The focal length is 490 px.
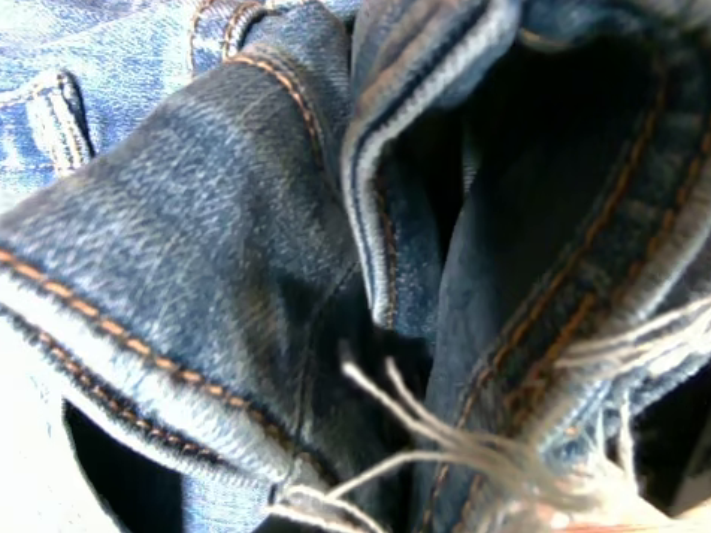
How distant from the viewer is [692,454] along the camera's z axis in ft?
0.413

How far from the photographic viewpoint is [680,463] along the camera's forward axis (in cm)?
12.7

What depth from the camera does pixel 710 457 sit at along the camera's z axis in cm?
12.9

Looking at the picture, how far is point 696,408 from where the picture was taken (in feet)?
0.405
